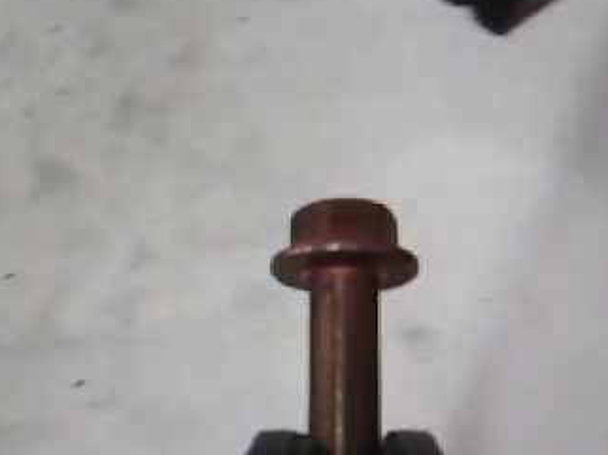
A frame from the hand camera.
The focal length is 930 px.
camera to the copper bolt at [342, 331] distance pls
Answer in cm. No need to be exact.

12

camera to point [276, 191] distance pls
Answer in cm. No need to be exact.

28

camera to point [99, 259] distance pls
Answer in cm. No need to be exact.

28

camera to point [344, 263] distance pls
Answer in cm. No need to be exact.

12

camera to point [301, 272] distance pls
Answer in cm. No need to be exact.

12

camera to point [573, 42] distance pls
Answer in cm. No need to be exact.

29

